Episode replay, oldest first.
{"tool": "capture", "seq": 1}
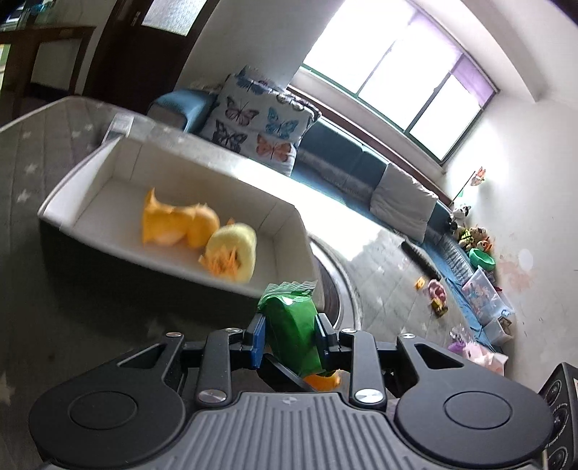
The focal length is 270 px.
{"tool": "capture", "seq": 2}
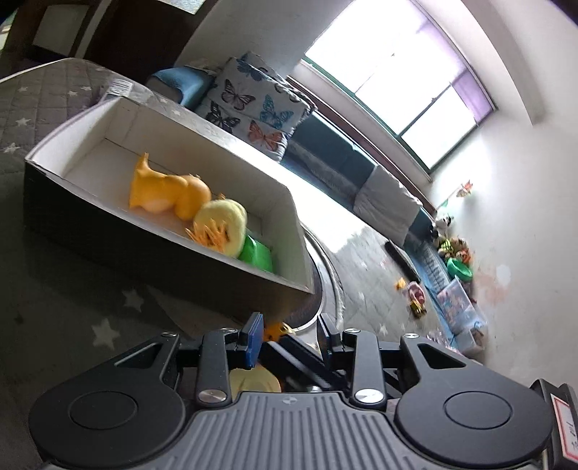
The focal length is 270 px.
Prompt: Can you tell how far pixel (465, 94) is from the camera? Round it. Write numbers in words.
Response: two hundred fourteen centimetres

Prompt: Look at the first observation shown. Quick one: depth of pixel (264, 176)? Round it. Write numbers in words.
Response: fifty-seven centimetres

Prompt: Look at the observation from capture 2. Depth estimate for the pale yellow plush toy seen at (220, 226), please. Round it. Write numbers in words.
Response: twenty-five centimetres

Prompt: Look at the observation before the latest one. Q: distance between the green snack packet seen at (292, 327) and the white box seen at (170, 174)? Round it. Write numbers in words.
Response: twenty-eight centimetres

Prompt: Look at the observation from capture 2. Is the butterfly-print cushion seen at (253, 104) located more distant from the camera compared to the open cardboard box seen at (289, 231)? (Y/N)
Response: Y

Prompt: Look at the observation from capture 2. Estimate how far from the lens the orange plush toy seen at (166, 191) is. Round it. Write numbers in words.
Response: twenty-four centimetres

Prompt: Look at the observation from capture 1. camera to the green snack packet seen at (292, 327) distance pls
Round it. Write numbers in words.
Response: fourteen centimetres

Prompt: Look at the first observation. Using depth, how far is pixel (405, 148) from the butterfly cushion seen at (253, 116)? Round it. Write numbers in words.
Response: one hundred eighty-three centimetres

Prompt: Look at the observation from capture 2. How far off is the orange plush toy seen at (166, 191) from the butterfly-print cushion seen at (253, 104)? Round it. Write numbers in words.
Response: one hundred forty-five centimetres

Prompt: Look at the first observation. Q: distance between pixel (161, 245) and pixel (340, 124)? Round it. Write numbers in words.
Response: two hundred twenty-eight centimetres

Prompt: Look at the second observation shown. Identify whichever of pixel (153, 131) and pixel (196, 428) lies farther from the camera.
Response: pixel (153, 131)

